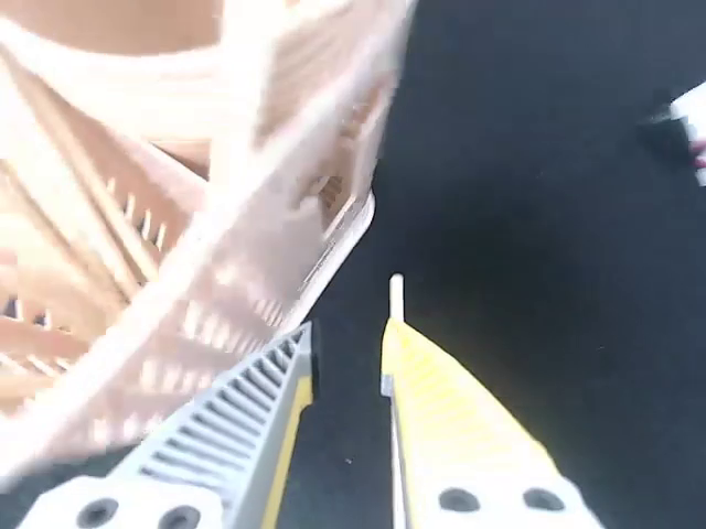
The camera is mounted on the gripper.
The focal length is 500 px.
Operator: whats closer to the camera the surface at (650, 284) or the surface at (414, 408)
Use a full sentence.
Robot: Comparing the surface at (650, 284) and the surface at (414, 408), the smaller distance from the camera belongs to the surface at (414, 408).
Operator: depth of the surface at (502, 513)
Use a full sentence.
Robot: Measured from the camera, the surface at (502, 513) is 7.4 cm away.
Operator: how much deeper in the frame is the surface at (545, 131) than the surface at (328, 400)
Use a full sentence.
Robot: In this image, the surface at (545, 131) is behind the surface at (328, 400) by roughly 4.6 cm.
